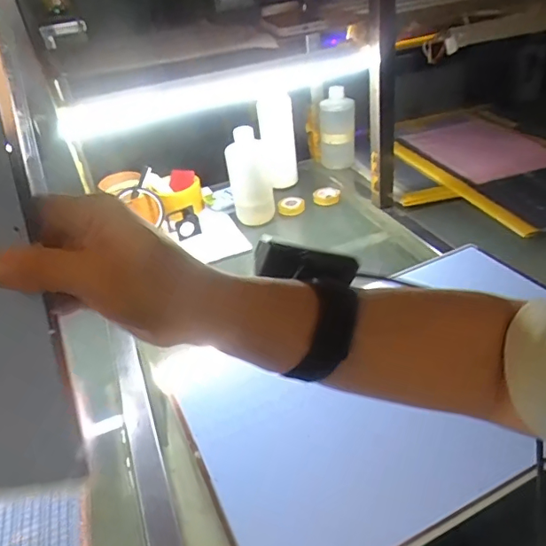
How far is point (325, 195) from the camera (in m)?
1.019
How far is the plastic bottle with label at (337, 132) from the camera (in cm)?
112.6
